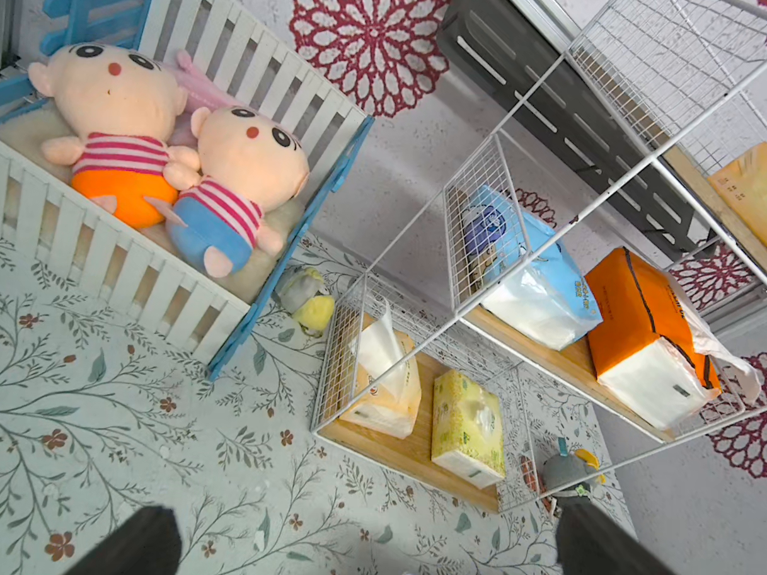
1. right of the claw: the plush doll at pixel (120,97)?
no
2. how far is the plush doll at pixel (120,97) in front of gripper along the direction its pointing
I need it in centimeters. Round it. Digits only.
36
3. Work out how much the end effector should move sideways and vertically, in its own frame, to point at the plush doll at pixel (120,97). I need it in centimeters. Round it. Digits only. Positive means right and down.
(-24, -6)
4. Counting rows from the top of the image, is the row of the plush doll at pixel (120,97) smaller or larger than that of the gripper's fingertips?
smaller
